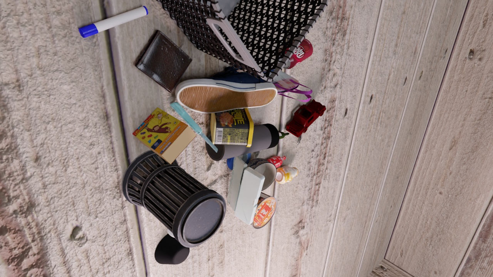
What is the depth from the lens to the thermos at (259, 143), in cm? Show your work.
Edges: (206, 151), (279, 132)
True size across the view ≈ 22.9 cm
Size in the image = √((279 - 206)² + (151 - 132)²) = 75 px
Focal length ≈ 350 px
Depth = focal length × true size / size in the image = 350 × 22.9 / 75 = 106.9 cm
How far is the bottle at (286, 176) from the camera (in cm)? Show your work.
Edges: (276, 174), (297, 174)
True size across the view ≈ 8.4 cm
Size in the image = 297 - 276 = 21 px
Depth = focal length × true size / size in the image = 350 × 8.4 / 21 = 140.0 cm
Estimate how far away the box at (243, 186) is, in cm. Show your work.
Edges: (236, 157), (250, 224)
True size across the view ≈ 21.5 cm
Size in the image = √((250 - 236)² + (224 - 157)²) = 68 px
Depth = focal length × true size / size in the image = 350 × 21.5 / 68 = 110.7 cm
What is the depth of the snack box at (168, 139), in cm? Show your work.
Edges: (146, 117), (183, 150)
True size across the view ≈ 11.5 cm
Size in the image = √((183 - 146)² + (150 - 117)²) = 50 px
Depth = focal length × true size / size in the image = 350 × 11.5 / 50 = 80.5 cm
